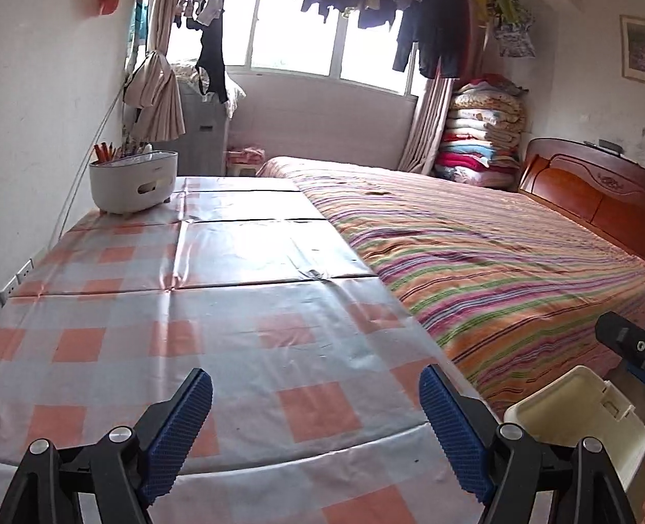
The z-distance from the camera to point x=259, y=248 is 50.4 cm.
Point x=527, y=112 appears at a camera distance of 216.6 cm.
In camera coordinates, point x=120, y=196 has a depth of 54.2 cm.
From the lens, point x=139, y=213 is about 59.4 cm away.
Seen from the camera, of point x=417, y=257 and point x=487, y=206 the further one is point x=487, y=206.
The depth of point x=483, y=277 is 50.6 cm.
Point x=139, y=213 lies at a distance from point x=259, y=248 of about 31.6 cm.
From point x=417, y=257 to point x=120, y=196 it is 59.5 cm.
